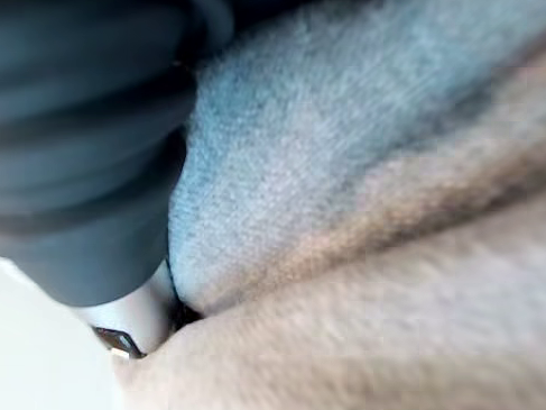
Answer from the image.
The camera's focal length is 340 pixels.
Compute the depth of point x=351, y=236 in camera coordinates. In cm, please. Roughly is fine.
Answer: 5 cm
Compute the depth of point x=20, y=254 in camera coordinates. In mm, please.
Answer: 47 mm
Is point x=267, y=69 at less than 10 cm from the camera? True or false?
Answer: true
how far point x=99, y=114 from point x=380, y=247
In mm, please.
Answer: 42 mm
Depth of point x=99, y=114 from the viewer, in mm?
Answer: 38 mm
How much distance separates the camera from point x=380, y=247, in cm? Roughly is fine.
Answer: 5 cm
